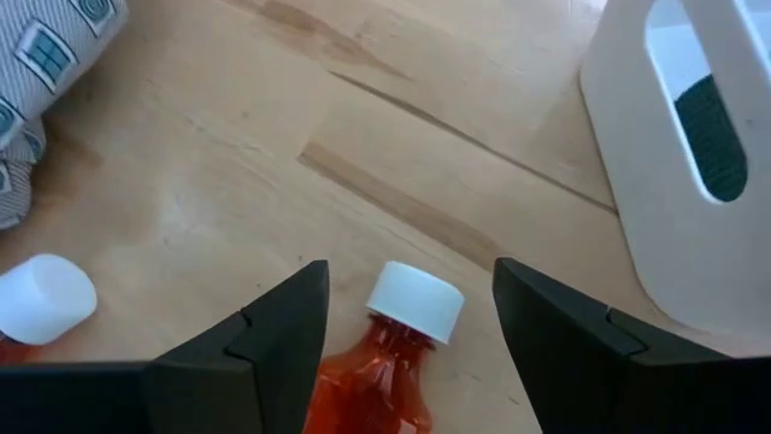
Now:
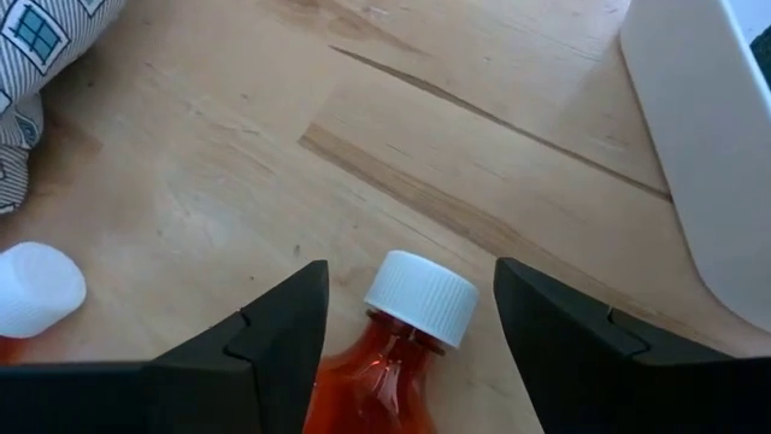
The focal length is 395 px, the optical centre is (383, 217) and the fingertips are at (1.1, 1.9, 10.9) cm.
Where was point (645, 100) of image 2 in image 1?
[599, 131]
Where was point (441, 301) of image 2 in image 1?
[432, 304]
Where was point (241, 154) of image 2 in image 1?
[243, 169]
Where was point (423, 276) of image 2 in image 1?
[417, 283]
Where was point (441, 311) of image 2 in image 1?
[432, 313]
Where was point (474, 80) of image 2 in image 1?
[457, 107]
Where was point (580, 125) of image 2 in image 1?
[546, 150]
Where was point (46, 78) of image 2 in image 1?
[55, 97]
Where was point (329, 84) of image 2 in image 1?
[325, 106]
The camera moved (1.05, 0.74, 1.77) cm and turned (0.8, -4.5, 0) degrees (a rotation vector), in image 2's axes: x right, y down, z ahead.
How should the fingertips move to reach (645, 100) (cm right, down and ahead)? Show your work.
Same point in image 1: (599, 131)
Lens distortion: small
With the camera's turn undone = (599, 131) rotated by (-0.8, 4.5, 0) degrees = (640, 133)
Shift in y = 133 − 100 = 33 px
Pixels from centre = 133 − 217 = -84 px
Depth = (focal length × move down − pixels from centre × move ahead) ÷ shift = (395 × 0.74 − (-84) × 1.77) ÷ 33 = (292.3 − (-148.68)) ÷ 33 = 440.98 ÷ 33 = 13.4 cm
Right of the camera = (x − centre x) × depth ÷ focal length = (645 − 383) × 13.4 ÷ 395 = 8.9 cm
Down from the camera = (y − centre y) × depth ÷ focal length = (100 − 217) × 13.4 ÷ 395 = -4.0 cm
From the fingertips = (right, down, depth) − fingertips = (8.9, -4.0, 13.4) − (1.1, 1.9, 10.9) = (7.8, -5.9, 2.5) cm
Would closing now pinch that exact spot? no
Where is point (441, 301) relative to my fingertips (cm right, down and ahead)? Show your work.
Same point in image 1: (432, 304)
Lens distortion: small
With the camera's turn undone = (432, 304) rotated by (-0.8, 4.5, 0) degrees = (464, 311)
Shift in x = 464 − 441 = 23 px
Pixels from centre = 464 − 383 = 81 px
Depth = (focal length × move right − pixels from centre × move ahead) ÷ shift = (395 × 1.05 − 81 × 1.77) ÷ 23 = (414.75 − 143.37) ÷ 23 = 271.38 ÷ 23 = 11.8 cm
Right of the camera = (x − centre x) × depth ÷ focal length = (441 − 383) × 11.8 ÷ 395 = 1.7 cm
Down from the camera = (y − centre y) × depth ÷ focal length = (301 − 217) × 11.8 ÷ 395 = 2.5 cm
From the fingertips = (right, down, depth) − fingertips = (1.7, 2.5, 11.8) − (1.1, 1.9, 10.9) = (0.6, 0.6, 0.9) cm
Would closing now pinch that exact spot? maybe
